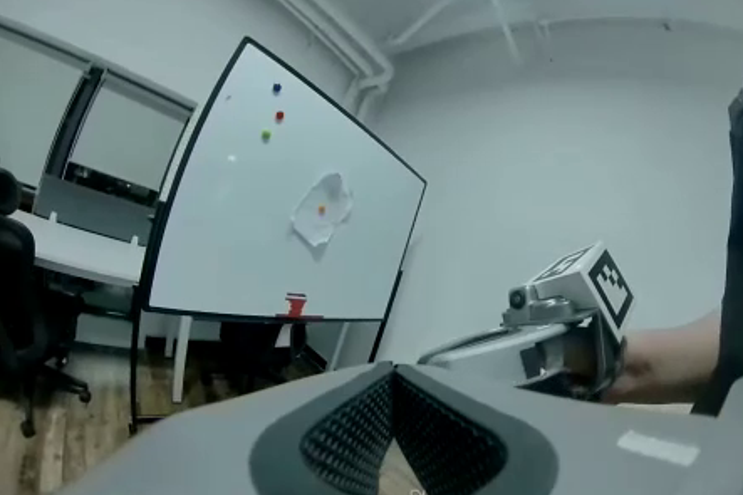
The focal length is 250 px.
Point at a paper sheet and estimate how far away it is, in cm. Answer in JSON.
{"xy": [321, 207], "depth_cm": 98.6}
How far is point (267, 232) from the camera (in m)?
0.83
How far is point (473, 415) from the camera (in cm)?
6.6
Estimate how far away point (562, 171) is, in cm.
147.0
